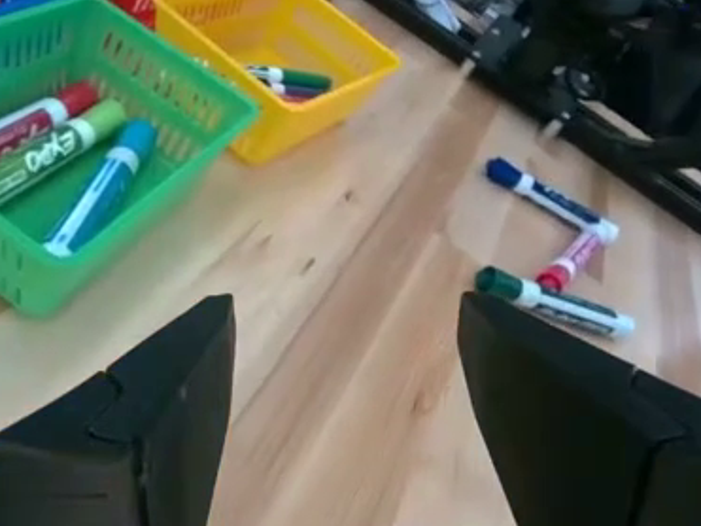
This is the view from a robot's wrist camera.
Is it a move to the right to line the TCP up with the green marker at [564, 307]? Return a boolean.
true
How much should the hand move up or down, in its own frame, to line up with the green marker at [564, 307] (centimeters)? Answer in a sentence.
The up/down move of the end effector in its own frame that lines it up with the green marker at [564, 307] is 13.2 centimeters down.
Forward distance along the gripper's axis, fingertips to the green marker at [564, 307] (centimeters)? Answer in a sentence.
The green marker at [564, 307] lies ahead of the gripper tips, along the gripper axis, by 25.2 centimeters.
